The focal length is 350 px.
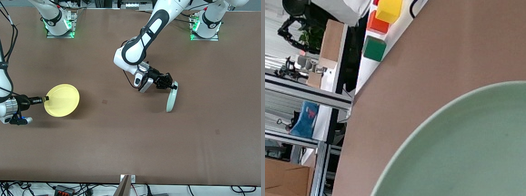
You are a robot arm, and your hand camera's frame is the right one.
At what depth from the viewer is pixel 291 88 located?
45.12 inches

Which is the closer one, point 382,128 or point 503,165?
point 503,165

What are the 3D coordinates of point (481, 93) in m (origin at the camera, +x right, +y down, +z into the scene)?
(0.038, -0.002, 0.159)

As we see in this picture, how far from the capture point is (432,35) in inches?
24.57

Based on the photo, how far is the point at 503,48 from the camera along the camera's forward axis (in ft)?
1.332

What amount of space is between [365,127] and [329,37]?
111.7 centimetres

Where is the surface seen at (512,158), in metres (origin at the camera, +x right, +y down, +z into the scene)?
(0.057, 0.030, 0.172)

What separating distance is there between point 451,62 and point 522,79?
0.566 ft

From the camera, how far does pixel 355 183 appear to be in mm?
856

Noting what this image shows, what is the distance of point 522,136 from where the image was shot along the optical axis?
0.560 feet

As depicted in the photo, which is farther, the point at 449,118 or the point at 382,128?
the point at 382,128

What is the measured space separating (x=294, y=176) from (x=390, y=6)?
4.056 feet

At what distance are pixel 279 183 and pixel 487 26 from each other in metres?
1.572

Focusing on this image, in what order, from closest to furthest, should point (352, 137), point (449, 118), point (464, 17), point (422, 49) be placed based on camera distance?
point (449, 118) < point (464, 17) < point (422, 49) < point (352, 137)

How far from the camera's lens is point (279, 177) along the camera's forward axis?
1773 mm

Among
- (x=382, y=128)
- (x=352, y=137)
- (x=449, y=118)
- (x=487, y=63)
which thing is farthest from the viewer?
(x=352, y=137)

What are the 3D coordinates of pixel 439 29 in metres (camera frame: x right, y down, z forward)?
(0.072, -0.109, 0.599)

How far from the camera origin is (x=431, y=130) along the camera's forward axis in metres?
0.155

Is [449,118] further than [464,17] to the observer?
No

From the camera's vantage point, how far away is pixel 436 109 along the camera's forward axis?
52.8cm

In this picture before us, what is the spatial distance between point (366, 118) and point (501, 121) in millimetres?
769

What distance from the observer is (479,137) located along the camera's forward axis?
0.166 meters

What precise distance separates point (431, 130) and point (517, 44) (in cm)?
26.4
